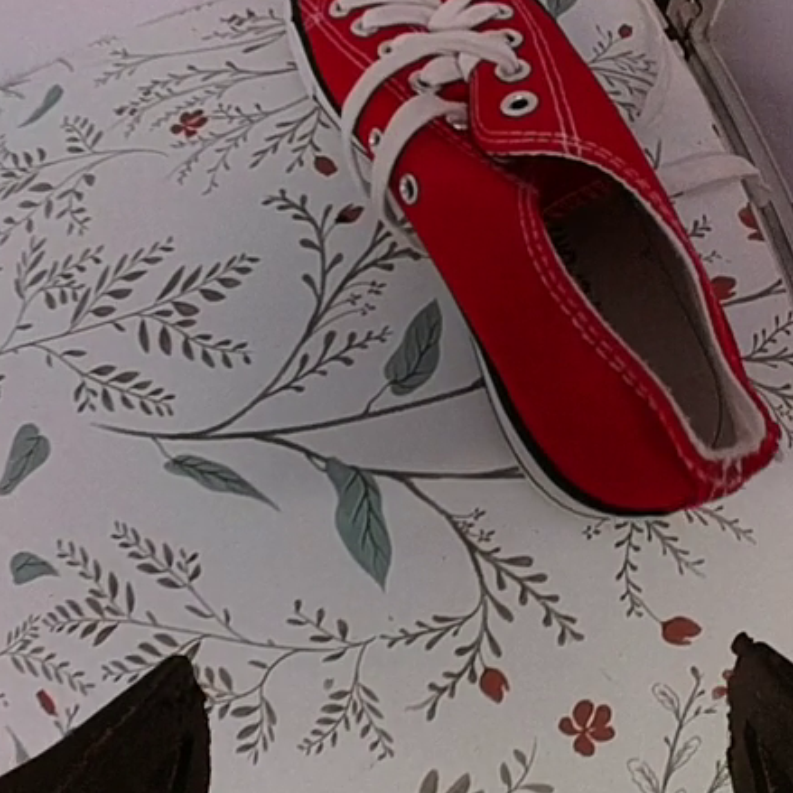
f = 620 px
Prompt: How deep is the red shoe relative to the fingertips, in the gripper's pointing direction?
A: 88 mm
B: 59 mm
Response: A

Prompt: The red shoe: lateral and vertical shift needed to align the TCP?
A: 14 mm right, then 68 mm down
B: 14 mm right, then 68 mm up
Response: B

